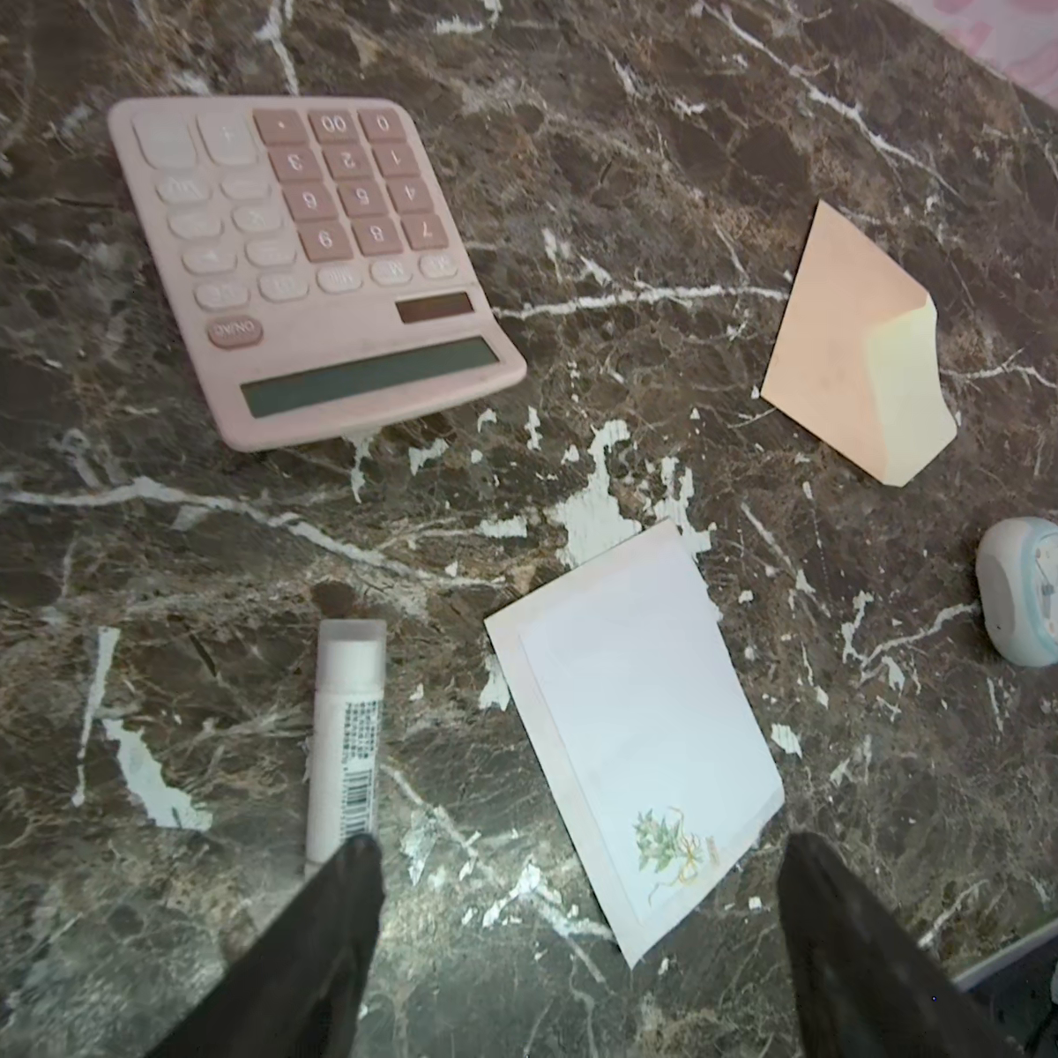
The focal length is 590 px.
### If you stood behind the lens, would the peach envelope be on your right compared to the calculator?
Yes

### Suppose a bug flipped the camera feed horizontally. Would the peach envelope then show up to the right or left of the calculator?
Left

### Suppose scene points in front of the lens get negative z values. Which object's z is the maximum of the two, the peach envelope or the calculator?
The calculator

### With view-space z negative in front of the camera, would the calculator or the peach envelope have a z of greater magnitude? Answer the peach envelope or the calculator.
The peach envelope

